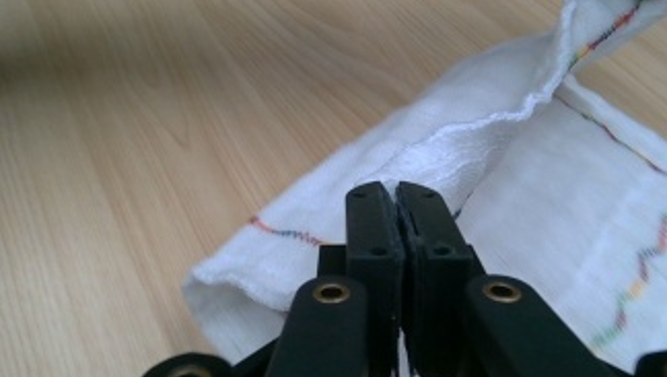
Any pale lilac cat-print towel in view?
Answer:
No.
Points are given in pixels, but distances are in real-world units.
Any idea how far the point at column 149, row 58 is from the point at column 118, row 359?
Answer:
6.7 inches.
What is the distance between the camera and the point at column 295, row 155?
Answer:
9.1 inches.
